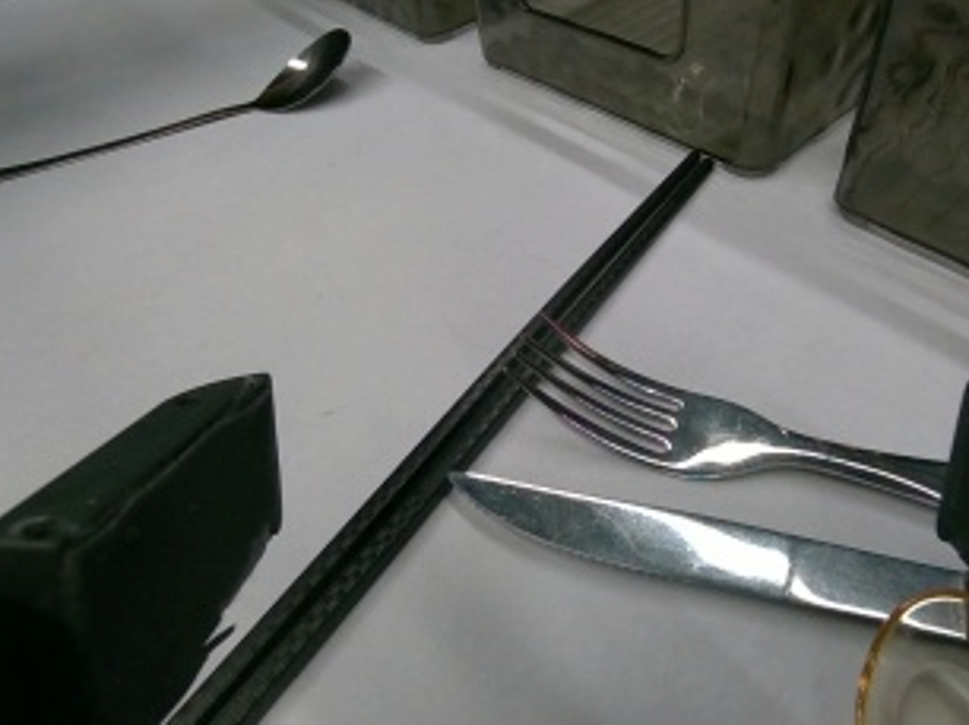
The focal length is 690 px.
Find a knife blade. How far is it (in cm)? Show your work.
Pixel: (669, 542)
Edge pixels: (474, 502), (911, 594)
Span in the image = sqrt((911 - 474)^2 + (594 - 502)^2) = 447 px
Actual span: about 9.1 cm
Distance = focal length * actual span / span in the image = 690 * 9.1 / 447 = 14.0 cm
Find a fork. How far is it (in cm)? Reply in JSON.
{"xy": [688, 432], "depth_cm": 16.4}
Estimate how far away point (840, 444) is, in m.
0.156
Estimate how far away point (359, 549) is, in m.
0.152
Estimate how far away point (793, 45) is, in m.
0.200
